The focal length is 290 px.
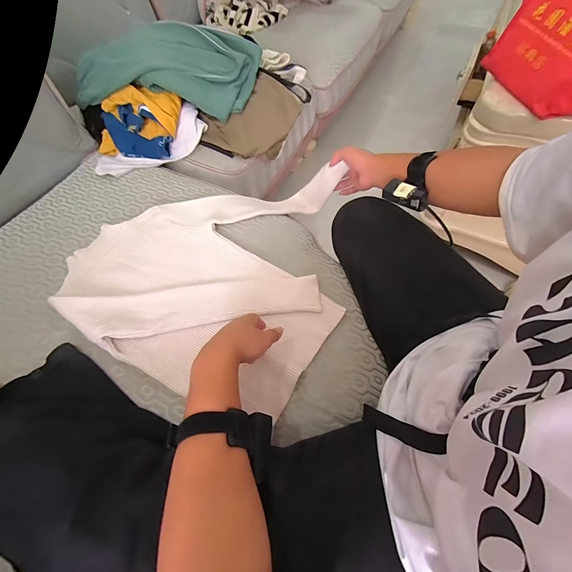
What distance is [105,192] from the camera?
70.7cm

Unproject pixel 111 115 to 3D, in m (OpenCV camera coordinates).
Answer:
(-0.458, -0.447, 0.756)

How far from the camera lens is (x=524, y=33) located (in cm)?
60.5

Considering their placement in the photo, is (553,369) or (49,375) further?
(49,375)

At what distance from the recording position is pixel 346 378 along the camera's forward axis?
0.50 metres

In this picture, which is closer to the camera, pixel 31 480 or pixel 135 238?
pixel 31 480

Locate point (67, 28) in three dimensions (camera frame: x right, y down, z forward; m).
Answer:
(-0.757, -0.893, 0.999)

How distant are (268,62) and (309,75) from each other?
0.21 m

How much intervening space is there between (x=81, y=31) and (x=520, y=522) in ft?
5.19

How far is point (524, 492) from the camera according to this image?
17.4 centimetres

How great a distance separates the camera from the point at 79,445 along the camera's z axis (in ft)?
1.16

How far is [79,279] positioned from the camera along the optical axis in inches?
22.54

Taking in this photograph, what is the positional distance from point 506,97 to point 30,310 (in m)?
1.09

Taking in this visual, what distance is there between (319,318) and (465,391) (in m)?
0.26

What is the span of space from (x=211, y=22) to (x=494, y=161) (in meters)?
1.24

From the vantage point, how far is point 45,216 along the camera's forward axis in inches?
26.68

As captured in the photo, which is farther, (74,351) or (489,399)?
(74,351)

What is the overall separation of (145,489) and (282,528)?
0.14 m

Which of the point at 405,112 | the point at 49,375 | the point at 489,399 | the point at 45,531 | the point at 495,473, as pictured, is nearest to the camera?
the point at 495,473

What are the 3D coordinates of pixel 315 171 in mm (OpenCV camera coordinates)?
(139, -547, 1380)

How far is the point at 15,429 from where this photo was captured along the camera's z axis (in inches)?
14.57

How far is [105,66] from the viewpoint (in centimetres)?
72.4

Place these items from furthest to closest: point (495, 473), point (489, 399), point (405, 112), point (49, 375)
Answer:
point (405, 112) > point (49, 375) > point (489, 399) > point (495, 473)
